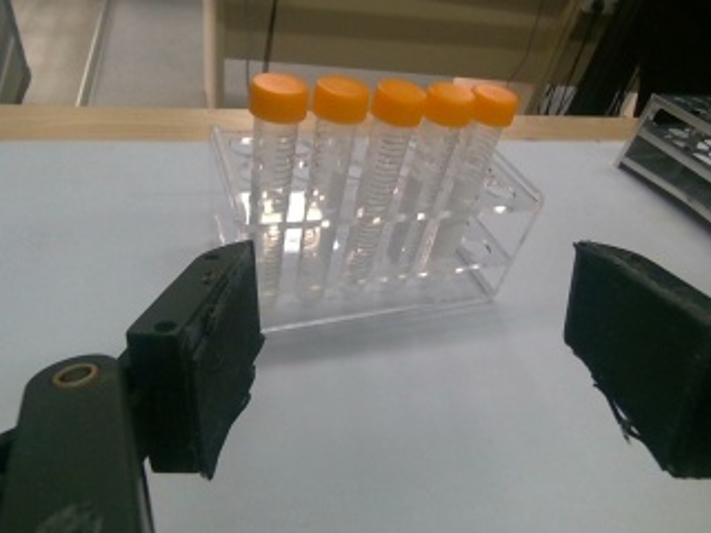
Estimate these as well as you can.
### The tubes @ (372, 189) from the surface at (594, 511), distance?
17 cm

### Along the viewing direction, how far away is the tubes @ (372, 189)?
21 cm

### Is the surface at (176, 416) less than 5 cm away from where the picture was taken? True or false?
false

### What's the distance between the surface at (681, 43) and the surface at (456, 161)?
138 cm

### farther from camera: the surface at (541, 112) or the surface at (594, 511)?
the surface at (541, 112)

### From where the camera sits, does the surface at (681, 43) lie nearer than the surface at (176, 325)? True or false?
false

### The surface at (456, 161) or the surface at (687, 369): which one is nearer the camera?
the surface at (687, 369)

